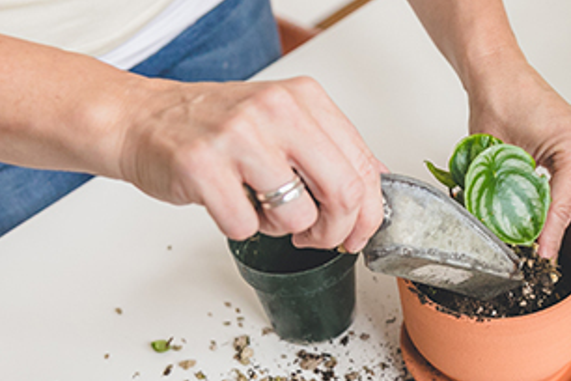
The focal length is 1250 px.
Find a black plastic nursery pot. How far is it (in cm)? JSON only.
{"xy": [299, 286], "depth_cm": 74.4}
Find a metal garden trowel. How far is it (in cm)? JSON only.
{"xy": [439, 243], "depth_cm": 68.5}
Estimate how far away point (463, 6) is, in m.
0.87
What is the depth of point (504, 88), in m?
0.83
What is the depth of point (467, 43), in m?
0.86
